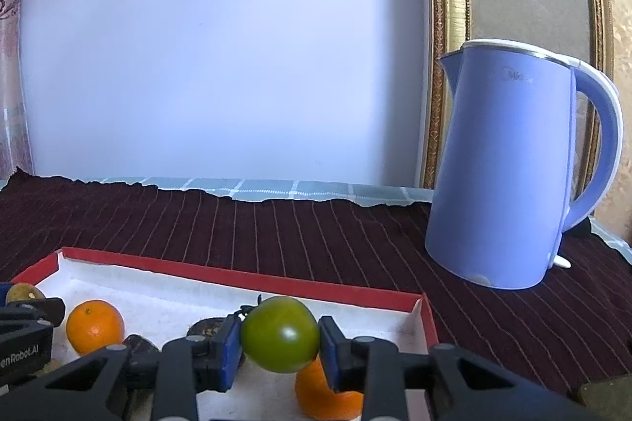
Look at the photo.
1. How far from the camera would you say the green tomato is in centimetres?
12.7
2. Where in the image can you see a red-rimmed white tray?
[219, 272]
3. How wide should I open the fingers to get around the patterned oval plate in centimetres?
Not in frame
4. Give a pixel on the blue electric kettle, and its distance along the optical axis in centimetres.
[506, 169], 27.8 cm
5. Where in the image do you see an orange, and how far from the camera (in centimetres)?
[94, 326], 21.1 cm
